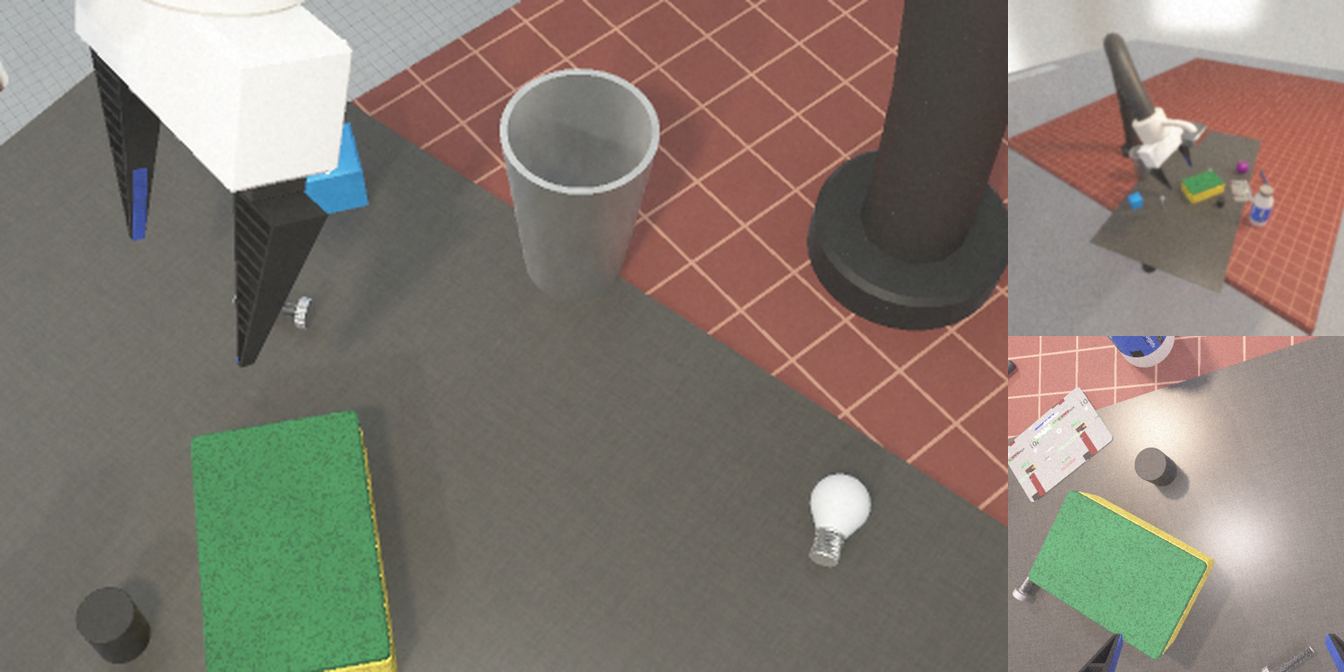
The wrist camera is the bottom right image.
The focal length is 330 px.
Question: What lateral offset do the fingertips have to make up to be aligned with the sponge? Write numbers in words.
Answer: Left six centimetres

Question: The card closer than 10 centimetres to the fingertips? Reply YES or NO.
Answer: NO

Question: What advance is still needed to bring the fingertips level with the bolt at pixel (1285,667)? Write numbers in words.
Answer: Six centimetres

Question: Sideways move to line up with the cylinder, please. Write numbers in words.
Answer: Left four centimetres

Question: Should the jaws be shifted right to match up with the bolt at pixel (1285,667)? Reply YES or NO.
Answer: YES

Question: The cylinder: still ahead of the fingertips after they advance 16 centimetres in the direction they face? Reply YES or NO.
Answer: NO

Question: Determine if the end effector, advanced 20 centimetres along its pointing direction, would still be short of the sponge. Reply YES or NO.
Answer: NO

